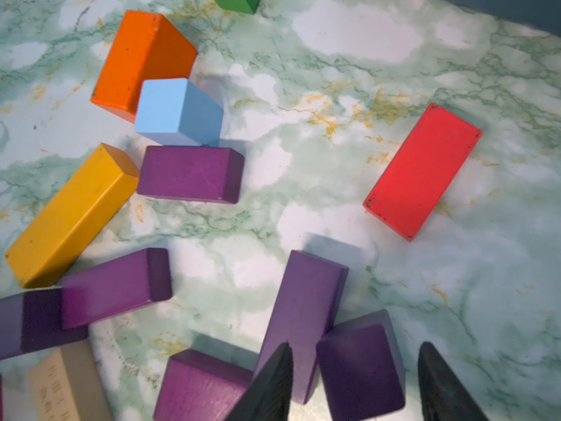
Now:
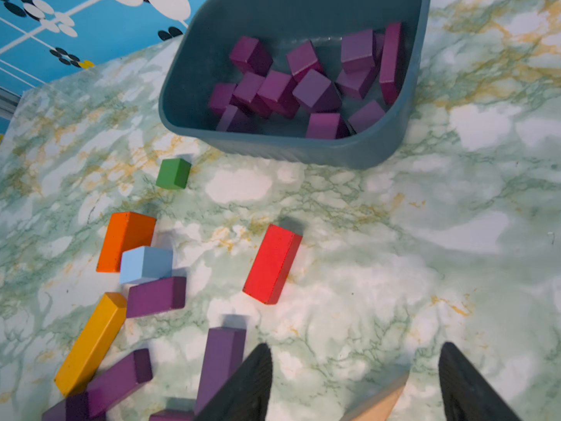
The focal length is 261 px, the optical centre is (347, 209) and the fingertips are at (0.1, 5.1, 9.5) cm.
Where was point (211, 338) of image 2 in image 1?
[293, 267]
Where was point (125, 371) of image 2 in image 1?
[129, 275]
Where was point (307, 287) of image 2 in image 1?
[474, 230]
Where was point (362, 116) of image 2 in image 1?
out of view
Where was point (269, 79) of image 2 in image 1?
out of view
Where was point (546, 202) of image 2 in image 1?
out of view
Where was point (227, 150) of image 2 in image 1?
out of view
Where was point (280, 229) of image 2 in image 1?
[455, 119]
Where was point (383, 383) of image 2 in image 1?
out of view
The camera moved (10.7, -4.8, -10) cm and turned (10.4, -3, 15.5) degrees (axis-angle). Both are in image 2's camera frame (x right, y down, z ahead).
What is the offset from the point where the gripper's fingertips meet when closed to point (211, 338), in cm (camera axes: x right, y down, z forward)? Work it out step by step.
Match in image 1: (293, 267)
Lens distortion: small
Without the rotation = (293, 267) rotated by (-10.4, 3, -15.5) degrees = (329, 330)
Shift in x = 329 - 211 = 118 px
Pixels from centre = 329 - 347 = -18 px
Depth = (focal length * move right - pixels from centre * move ahead) / shift = (261 * 10.7 - (-18) * (-10)) / 118 = (2792.7 - 180) / 118 = 2612.7 / 118 = 22.1 cm
Right of the camera ≈ -11.6 cm
Down from the camera ≈ 10.3 cm
From the fingertips = (right, down, depth) - fingertips = (-11.6, 10.3, 22.1) - (0.1, 5.1, 9.5) = (-11.7, 5.2, 12.6) cm
Between the fingers? no
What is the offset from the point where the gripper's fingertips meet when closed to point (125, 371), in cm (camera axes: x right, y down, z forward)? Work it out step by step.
Match in image 1: (129, 275)
Lens distortion: small
Without the rotation = (129, 275) rotated by (-10.4, 3, -15.5) degrees = (167, 382)
Shift in x = 167 - 125 = 42 px
Pixels from centre = 167 - 347 = -180 px
Depth = (focal length * move right - pixels from centre * move ahead) / shift = (261 * 10.7 - (-180) * (-10)) / 42 = (2792.7 - 1800) / 42 = 992.7 / 42 = 23.6 cm
Right of the camera ≈ -20.2 cm
Down from the camera ≈ 13.8 cm
From the fingertips = (right, down, depth) - fingertips = (-20.2, 13.8, 23.6) - (0.1, 5.1, 9.5) = (-20.3, 8.7, 14.1) cm
Between the fingers? no
